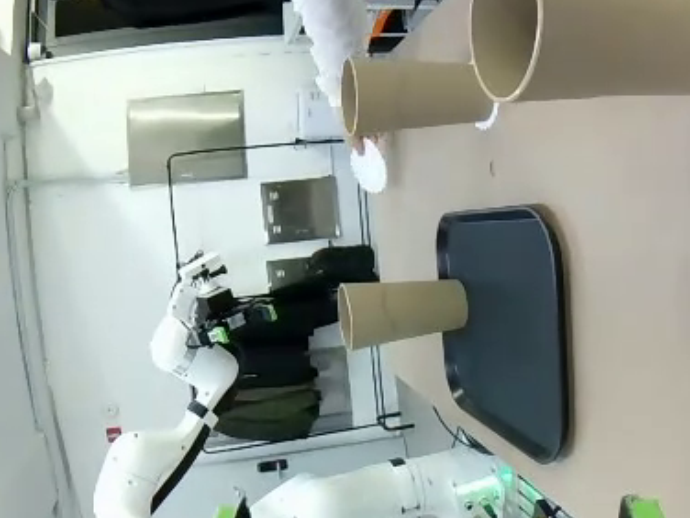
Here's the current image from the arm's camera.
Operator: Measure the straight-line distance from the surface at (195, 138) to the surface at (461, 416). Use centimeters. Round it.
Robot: ~397 centimeters
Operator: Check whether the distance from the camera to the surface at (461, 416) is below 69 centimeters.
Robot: no
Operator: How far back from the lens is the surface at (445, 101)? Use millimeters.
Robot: ~696 millimeters
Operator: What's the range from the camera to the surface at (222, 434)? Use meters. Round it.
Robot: ~4.39 meters
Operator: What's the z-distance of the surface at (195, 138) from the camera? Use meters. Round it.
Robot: ~4.53 meters
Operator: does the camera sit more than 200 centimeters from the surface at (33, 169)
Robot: yes
